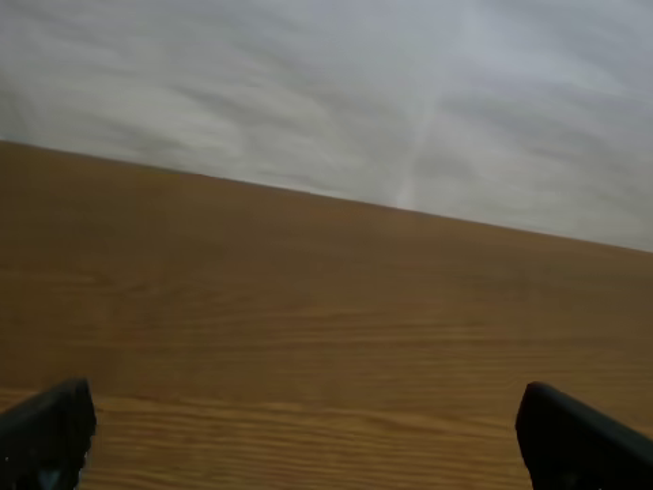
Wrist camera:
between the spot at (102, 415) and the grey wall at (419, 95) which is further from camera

the grey wall at (419, 95)

